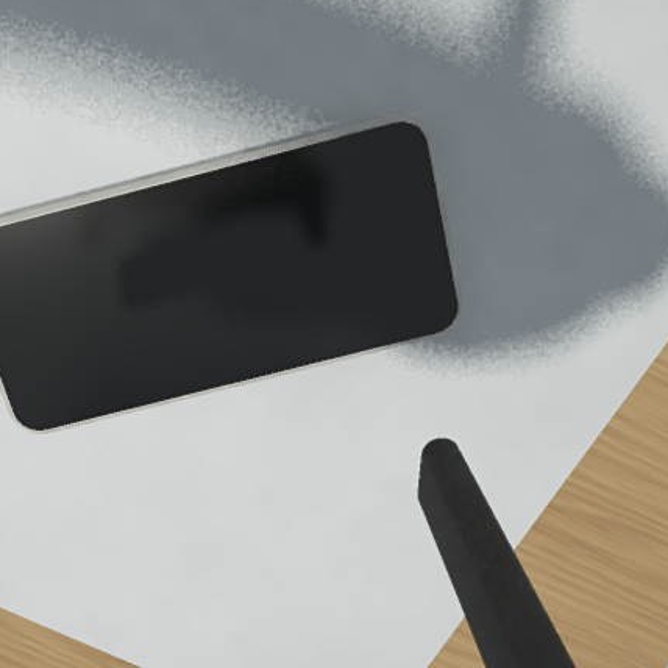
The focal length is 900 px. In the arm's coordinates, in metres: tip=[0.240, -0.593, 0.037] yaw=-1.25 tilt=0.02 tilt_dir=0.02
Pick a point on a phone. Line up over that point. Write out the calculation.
Phone: at (214, 273)
Going straight down, the gripper lands at: (204, 308)
Error right in the image ≈ 0.003 m
Error up in the image ≈ 0.010 m
Image right, in the arm's axes = (cos(yaw), sin(yaw)) = (cos(-1.25), sin(-1.25)) = (0.315, -0.949)
Image up, in the arm's axes = (-sin(yaw), cos(yaw)) = (0.949, 0.315)
Move = error right * image right + error up * image up = 0.003 * (0.315, -0.949) + 0.010 * (0.949, 0.315) = (0.010, 0.000) m
Goal = tip + move = (0.240, -0.593) + (0.010, 0.000) = (0.250, -0.593) m
Length of the move = sqrt(0.010^2 + 0.000^2) = 0.010 m
Already lined up (within 0.02 m)? 0.010 < 0.02, so yes
